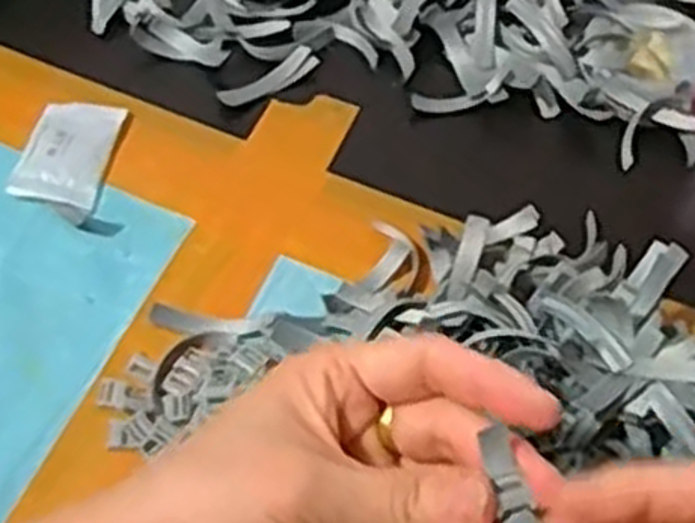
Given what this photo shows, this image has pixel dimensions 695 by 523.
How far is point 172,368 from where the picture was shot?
17.36 inches

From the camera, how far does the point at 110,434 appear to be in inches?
16.60

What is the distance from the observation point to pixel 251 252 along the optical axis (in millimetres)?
483

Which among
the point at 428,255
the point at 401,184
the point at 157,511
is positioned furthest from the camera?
the point at 401,184

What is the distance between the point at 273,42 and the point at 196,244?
0.139 metres

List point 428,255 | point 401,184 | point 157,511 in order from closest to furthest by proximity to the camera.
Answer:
1. point 157,511
2. point 428,255
3. point 401,184

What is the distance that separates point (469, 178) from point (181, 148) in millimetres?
142

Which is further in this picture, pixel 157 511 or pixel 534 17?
pixel 534 17

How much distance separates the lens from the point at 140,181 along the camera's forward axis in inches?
19.84

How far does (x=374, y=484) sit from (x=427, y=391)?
37mm

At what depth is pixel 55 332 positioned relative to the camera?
453 mm

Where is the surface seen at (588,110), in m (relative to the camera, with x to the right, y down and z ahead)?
(0.117, -0.073, 0.534)

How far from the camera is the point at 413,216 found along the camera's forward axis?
1.604 feet

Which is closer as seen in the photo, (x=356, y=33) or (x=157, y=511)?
(x=157, y=511)

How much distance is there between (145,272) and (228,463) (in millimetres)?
168

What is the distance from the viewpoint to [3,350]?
1.466 feet

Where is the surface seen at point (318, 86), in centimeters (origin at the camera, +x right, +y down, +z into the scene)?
(-1.5, -8.9, 55.1)

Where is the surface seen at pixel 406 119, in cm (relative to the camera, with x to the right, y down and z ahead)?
(2.9, -7.1, 54.7)

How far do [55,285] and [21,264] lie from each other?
0.063 ft

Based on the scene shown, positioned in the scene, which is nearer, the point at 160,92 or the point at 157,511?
the point at 157,511

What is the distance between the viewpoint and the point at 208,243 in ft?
1.589

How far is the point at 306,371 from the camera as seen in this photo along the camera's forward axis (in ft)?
1.131

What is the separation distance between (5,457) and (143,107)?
19.4 centimetres
